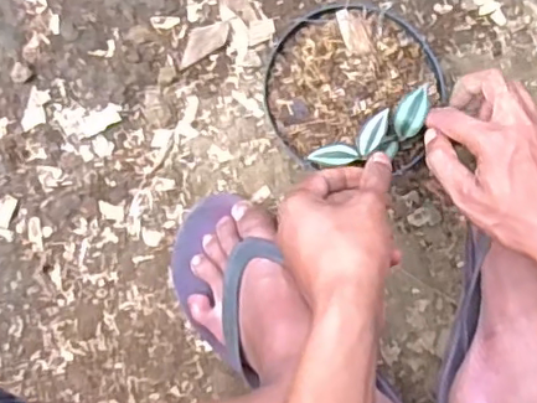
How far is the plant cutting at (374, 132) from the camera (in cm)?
55.0
